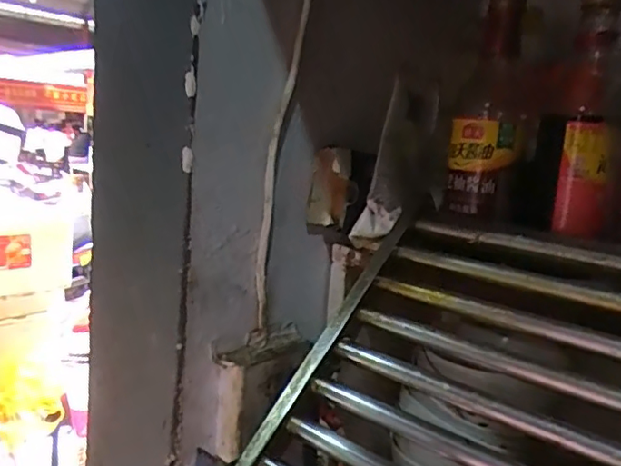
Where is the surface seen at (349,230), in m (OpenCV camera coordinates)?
(0.036, -0.002, 0.529)

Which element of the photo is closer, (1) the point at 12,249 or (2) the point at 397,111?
(2) the point at 397,111

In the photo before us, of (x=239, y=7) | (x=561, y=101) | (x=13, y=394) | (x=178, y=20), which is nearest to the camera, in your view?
(x=178, y=20)

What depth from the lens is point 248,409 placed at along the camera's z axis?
1.585 feet

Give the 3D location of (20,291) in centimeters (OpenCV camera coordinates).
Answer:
(-98.0, 19.6, 194.7)

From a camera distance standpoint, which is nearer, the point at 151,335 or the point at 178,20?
the point at 178,20

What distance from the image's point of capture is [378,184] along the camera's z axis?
51.0cm

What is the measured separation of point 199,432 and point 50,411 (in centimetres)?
173.3

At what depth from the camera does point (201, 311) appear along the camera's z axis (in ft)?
1.490

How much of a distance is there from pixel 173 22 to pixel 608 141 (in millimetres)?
325

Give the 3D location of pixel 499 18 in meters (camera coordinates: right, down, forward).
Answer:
(0.160, -0.181, 0.484)

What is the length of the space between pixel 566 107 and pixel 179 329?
1.187ft

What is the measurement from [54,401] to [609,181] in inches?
77.52

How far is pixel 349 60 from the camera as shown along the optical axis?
1.902 ft

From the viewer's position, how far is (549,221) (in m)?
0.472

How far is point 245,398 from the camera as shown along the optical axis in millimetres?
477

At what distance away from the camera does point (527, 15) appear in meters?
0.504

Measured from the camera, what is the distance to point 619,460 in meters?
0.316

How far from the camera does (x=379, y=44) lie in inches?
24.75

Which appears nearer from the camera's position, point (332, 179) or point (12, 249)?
point (332, 179)

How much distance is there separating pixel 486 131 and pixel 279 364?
267 mm

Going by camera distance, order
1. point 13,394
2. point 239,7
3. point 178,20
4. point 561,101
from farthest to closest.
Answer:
point 13,394, point 561,101, point 239,7, point 178,20

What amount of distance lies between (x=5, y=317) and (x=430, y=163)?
5.979ft
